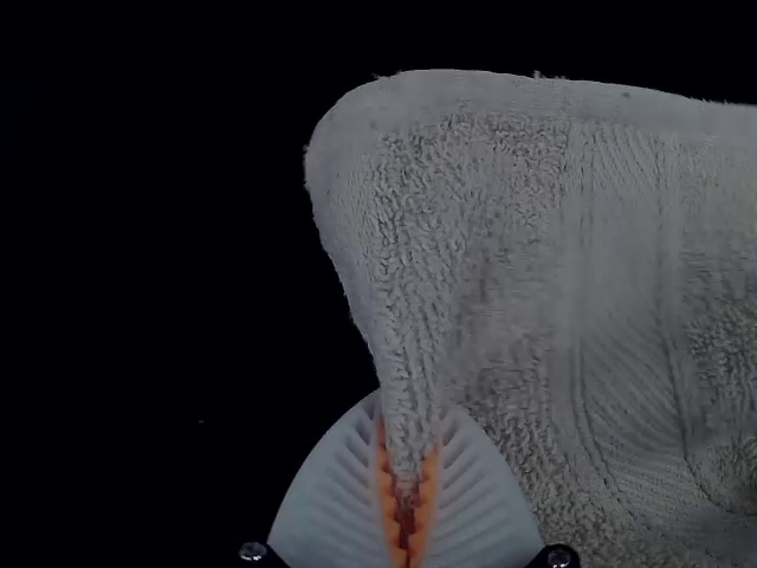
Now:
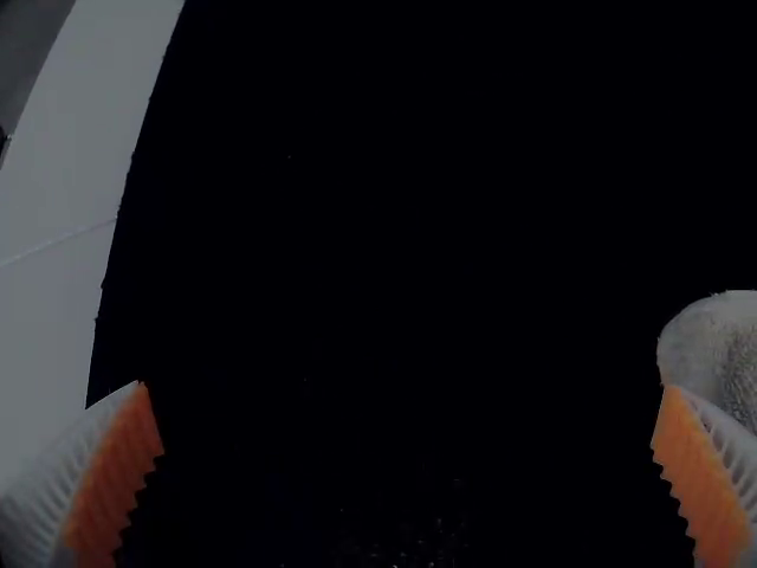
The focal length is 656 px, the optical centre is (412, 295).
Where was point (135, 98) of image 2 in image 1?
out of view
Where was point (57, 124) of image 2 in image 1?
out of view
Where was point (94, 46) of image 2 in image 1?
out of view
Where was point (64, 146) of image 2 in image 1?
out of view
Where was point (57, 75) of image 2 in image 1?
out of view
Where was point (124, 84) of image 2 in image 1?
out of view
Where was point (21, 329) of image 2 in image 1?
out of view
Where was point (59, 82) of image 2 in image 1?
out of view
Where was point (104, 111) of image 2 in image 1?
out of view
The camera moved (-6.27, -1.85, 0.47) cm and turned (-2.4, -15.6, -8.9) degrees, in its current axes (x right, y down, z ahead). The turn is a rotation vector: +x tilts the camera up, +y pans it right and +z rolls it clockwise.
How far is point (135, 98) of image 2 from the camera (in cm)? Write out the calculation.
Same point in image 1: out of view, so can't triangulate
Depth by eye ≈ 36.7 cm
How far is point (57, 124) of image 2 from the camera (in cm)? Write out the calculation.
Same point in image 1: out of view, so can't triangulate
Depth by eye ≈ 40.2 cm
